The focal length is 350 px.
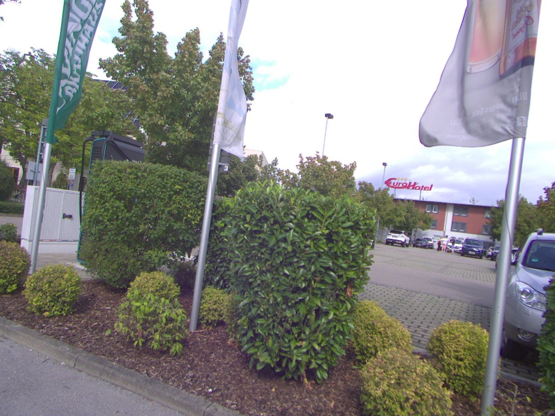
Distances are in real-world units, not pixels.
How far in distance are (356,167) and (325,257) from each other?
24.4 metres

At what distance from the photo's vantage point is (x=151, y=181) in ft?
14.1

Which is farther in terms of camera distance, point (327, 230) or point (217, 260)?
point (217, 260)

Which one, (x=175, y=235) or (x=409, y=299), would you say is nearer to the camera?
(x=175, y=235)

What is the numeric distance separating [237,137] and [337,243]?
9.18 ft

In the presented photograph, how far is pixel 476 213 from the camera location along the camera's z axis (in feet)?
214

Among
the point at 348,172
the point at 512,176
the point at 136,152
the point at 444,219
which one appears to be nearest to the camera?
the point at 512,176

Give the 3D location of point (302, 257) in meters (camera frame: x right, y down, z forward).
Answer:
(0.17, 0.35, 2.52)

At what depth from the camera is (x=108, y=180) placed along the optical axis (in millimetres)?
4319

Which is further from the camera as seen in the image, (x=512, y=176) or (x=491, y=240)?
(x=491, y=240)

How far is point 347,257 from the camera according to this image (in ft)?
8.57

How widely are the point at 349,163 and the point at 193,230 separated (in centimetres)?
2210

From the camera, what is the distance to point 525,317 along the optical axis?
13.6 ft

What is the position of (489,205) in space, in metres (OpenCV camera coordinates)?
(37.24, -0.35, 63.44)

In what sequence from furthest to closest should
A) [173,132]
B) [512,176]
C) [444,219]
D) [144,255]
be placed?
[444,219]
[173,132]
[144,255]
[512,176]

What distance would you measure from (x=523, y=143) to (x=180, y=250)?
3.88 m

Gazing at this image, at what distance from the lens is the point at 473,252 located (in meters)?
33.0

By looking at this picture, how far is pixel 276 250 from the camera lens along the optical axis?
8.34 feet

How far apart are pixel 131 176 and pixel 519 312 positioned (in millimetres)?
4963

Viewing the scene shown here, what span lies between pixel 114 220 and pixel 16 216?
12.9 metres

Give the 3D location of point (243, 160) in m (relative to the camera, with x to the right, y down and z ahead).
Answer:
(-0.49, -0.65, 5.07)

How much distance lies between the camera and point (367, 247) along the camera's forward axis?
272cm

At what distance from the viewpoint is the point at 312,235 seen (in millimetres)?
2568
